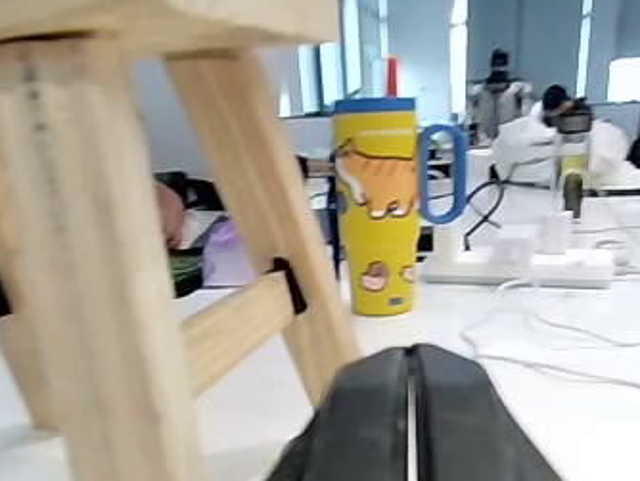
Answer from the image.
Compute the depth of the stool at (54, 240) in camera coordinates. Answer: 149 mm.
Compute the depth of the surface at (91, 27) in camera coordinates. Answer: 147 mm.
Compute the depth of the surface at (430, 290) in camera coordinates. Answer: 677 mm.
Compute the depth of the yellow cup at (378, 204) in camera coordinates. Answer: 554 mm.
